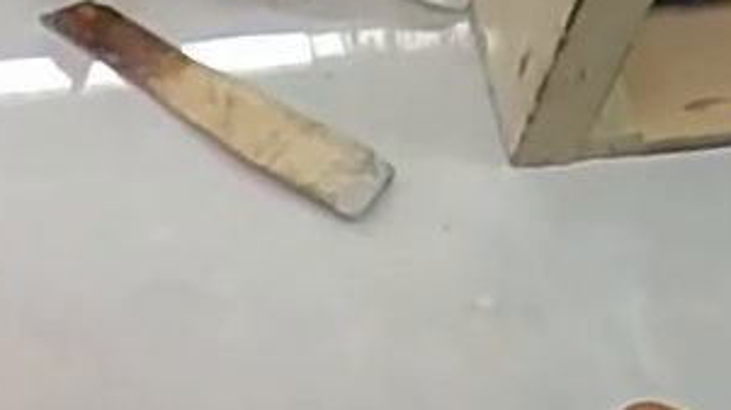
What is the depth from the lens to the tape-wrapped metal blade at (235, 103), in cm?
44.5
